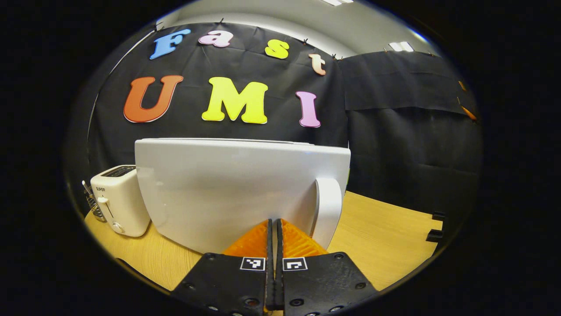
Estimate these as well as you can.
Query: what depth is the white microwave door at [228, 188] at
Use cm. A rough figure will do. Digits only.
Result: 13
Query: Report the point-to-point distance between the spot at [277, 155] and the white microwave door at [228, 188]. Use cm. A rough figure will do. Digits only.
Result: 6
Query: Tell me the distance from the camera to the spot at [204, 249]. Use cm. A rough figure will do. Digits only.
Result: 14
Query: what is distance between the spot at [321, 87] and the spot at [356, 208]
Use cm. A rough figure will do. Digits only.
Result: 95
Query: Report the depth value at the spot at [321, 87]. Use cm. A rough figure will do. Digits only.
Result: 89
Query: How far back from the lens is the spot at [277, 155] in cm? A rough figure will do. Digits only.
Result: 13
